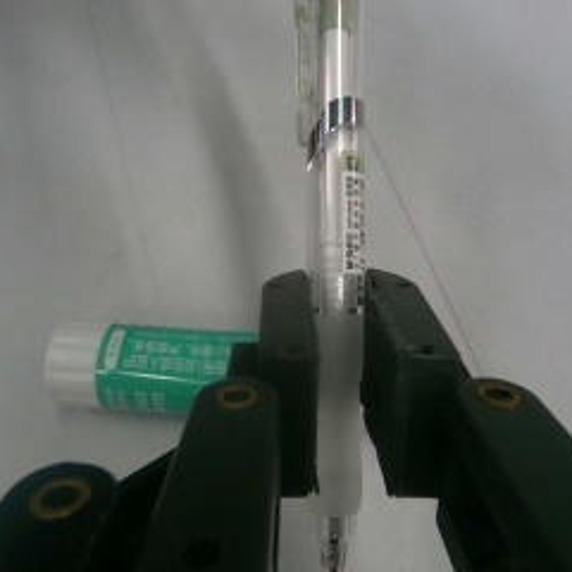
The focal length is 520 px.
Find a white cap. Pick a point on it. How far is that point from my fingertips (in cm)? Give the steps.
Where the fingertips would meet: at (330, 315), depth ≈ 11.2 cm
White cap: at (75, 344), depth ≈ 14.4 cm
Forward = object depth - fingertip depth = 14.4 - 11.2 = 3.2 cm
Right of the fingertips ≈ -6.8 cm
Down from the fingertips ≈ 1.0 cm
Distance = sqrt(forward^2 + right^2 + down^2) = sqrt(3.2^2 + (-6.8)^2 + 1.0^2) = 7.6 cm
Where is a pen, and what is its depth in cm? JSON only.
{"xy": [342, 232], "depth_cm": 8.9}
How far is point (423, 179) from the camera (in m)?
0.191
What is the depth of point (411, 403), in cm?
7.2
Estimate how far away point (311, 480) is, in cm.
7.6
